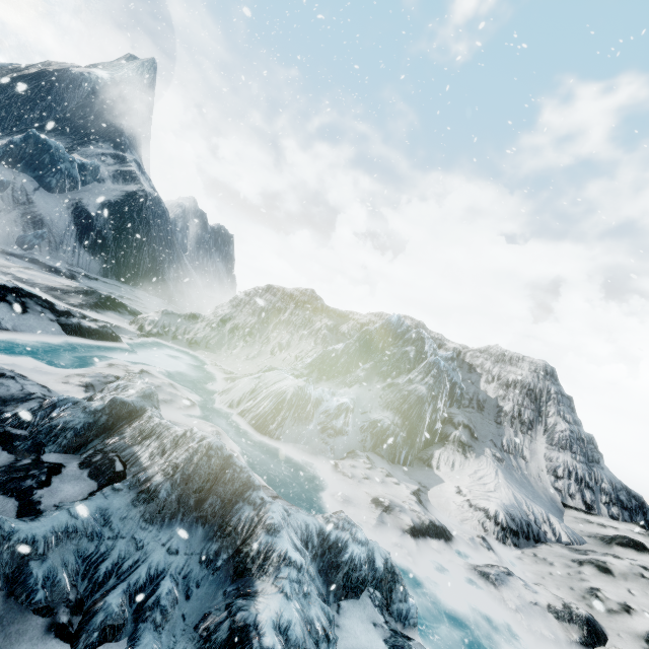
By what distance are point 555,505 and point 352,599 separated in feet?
32.5

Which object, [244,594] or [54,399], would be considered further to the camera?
[54,399]

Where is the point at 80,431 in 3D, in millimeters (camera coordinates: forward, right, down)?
(3777, -2839, 1245)

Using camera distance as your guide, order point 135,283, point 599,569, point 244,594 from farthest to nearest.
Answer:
point 135,283
point 599,569
point 244,594

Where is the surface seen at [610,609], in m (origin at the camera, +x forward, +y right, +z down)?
(5.52, 4.87, 4.85)

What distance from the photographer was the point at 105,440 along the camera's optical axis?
151 inches

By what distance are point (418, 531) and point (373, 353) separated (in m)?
8.53

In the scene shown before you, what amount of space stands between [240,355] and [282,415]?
792cm

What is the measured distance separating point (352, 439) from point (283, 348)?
7849 mm

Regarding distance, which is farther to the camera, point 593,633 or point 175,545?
point 593,633

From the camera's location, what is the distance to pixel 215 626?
2.67 meters

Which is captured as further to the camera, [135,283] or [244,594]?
[135,283]

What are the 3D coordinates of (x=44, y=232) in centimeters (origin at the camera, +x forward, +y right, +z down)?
(2584, -2233, -731)

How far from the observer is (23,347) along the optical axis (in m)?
7.89

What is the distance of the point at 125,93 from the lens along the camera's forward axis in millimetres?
47281

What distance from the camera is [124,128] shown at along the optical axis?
43.8 metres

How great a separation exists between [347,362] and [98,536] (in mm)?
11078

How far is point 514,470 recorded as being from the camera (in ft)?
35.9

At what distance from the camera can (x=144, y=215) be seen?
3447cm

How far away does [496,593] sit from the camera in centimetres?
532

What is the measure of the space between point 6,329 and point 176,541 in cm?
826

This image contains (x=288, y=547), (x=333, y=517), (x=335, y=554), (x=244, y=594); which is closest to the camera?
(x=244, y=594)

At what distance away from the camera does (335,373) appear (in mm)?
13008
